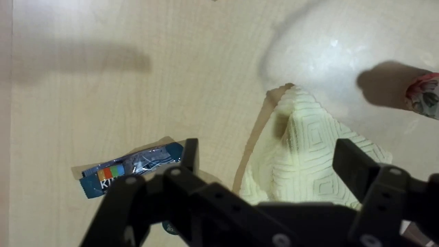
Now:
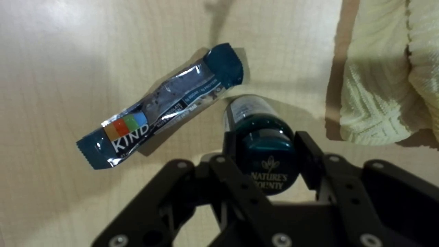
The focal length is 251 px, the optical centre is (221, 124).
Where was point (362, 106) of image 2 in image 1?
[249, 188]
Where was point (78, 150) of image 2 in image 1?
[75, 176]
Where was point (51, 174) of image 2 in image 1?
[54, 186]
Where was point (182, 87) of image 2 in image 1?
[150, 157]
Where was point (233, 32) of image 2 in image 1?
[187, 132]
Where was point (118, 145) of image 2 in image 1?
[103, 184]
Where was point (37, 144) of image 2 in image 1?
[49, 168]
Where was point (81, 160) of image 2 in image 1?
[76, 182]
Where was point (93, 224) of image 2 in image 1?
[72, 221]
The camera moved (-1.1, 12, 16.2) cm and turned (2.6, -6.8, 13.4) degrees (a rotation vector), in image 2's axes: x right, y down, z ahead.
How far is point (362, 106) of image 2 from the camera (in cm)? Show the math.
In image 1: (249, 188)
Lens distortion: small
With the camera's turn undone = (249, 188) rotated by (-2.6, 6.8, -13.4) degrees = (296, 190)
Shift in y = 190 - 106 = 84 px
Pixels from centre = 190 - 124 = 66 px
Depth = (focal length · move down - pixels from centre · move ahead) / shift = (251 · 12 - 66 · 16.2) / 84 = (3012 - 1069.2) / 84 = 1942.8 / 84 = 23.1 cm
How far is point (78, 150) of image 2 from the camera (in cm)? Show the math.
In image 1: (75, 176)
Lens distortion: small
With the camera's turn undone = (75, 176) rotated by (-2.6, 6.8, -13.4) degrees = (127, 212)
Shift in y = 212 - 150 = 62 px
Pixels from centre = 212 - 124 = 88 px
Depth = (focal length · move down - pixels from centre · move ahead) / shift = (251 · 12 - 88 · 16.2) / 62 = (3012 - 1425.6) / 62 = 1586.4 / 62 = 25.6 cm
